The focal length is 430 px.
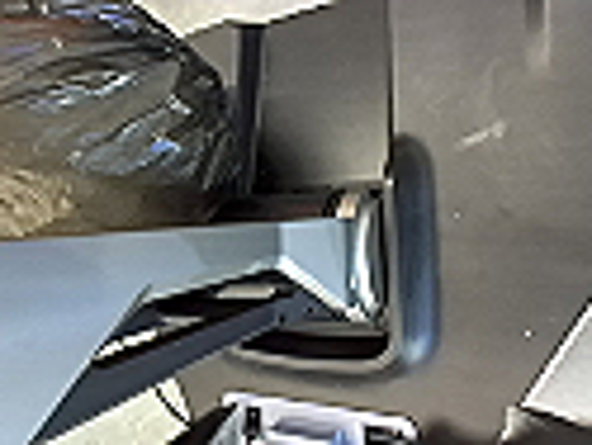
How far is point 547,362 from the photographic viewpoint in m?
0.336

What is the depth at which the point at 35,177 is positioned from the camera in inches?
11.21

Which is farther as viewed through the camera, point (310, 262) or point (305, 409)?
point (305, 409)

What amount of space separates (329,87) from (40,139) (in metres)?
0.318

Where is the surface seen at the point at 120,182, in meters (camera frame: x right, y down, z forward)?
(-0.130, -0.030, 0.327)

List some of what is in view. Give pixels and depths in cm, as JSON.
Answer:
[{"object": "dark glossy bag", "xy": [97, 106], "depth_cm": 31.0}]

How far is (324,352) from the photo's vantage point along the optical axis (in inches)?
16.44

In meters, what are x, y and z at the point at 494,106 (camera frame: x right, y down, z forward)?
(0.179, -0.105, 0.377)

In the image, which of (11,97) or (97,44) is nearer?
(11,97)

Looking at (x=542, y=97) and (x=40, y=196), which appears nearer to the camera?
(x=40, y=196)

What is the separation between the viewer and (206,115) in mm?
390

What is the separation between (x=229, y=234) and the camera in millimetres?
233

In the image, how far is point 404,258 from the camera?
0.376 meters

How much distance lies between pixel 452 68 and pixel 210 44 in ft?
1.019

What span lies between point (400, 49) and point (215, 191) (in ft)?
0.764

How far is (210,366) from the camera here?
508 mm

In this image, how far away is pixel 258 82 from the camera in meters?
0.549

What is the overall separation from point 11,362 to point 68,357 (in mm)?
19
